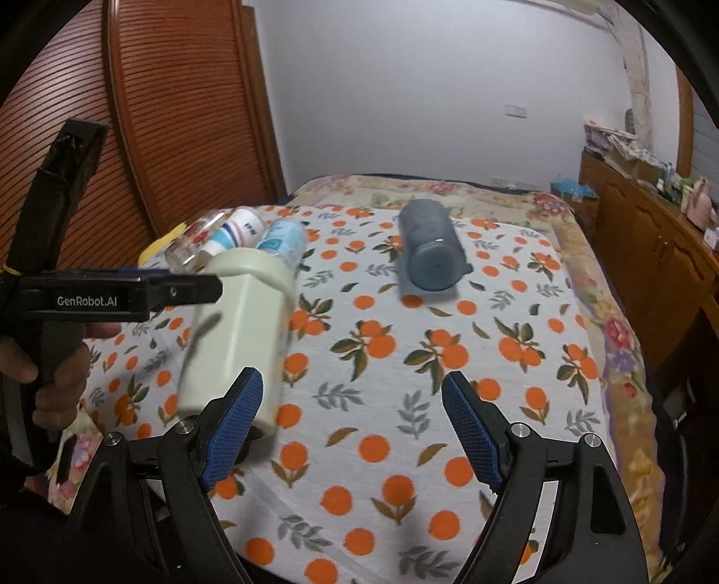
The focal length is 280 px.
How far away does the orange-print tablecloth at 405,360 sit from the point where this was shot?
=> 0.22 metres
Which is farther out, the point at 310,164 or the point at 191,413?
=> the point at 310,164
depth from camera for the point at 349,61
=> 1.54 metres
Of the two, the point at 435,438 and the point at 542,119, which is closest to the camera?
=> the point at 435,438
